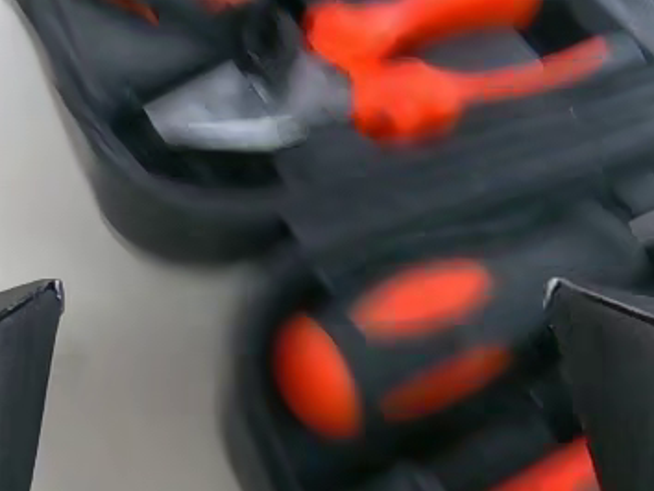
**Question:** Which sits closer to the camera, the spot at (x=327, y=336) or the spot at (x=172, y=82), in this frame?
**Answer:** the spot at (x=327, y=336)

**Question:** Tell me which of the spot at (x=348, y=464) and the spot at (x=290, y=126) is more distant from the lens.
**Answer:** the spot at (x=290, y=126)

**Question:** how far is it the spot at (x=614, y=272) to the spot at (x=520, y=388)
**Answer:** 1.5 inches

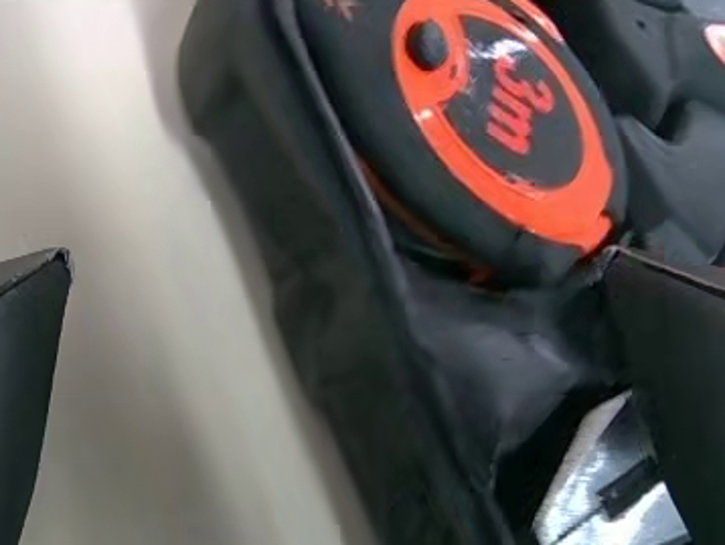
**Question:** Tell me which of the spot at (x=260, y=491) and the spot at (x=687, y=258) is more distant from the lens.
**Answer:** the spot at (x=687, y=258)

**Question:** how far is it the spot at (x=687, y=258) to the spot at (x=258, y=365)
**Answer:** 3.3 inches

